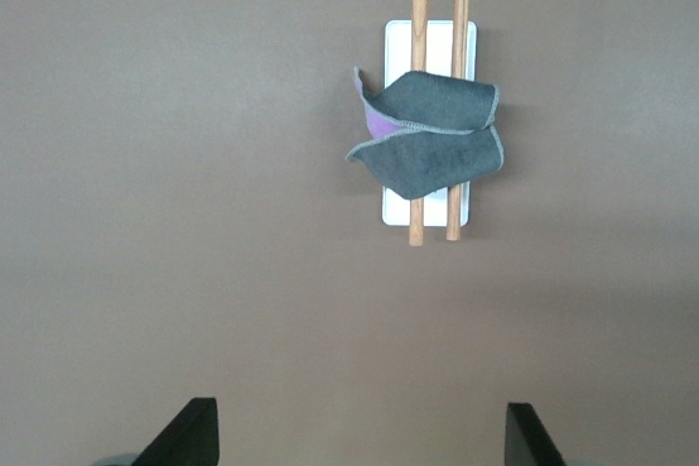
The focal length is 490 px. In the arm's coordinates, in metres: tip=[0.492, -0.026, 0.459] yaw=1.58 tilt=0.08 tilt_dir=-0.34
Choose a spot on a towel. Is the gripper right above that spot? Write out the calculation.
Towel: at (430, 138)
Going straight down, the gripper lands at: (396, 231)
Offset right in the image ≈ 0.039 m
Offset up in the image ≈ 0.109 m
Image right, in the arm's axes = (cos(yaw), sin(yaw)) = (cos(1.58), sin(1.58)) = (-0.009, 1.000)
Image up, in the arm's axes = (-sin(yaw), cos(yaw)) = (-1.000, -0.009)
Move = offset right × image right + offset up × image up = 0.039 × (-0.009, 1.000) + 0.109 × (-1.000, -0.009) = (-0.109, 0.038) m
Goal = tip + move = (0.492, -0.026) + (-0.109, 0.038) = (0.383, 0.012) m
Length of the move = √((-0.109)² + 0.038²) = 0.115 m
Lined up (within 0.02 m)? 0.115 ≥ 0.02, so no
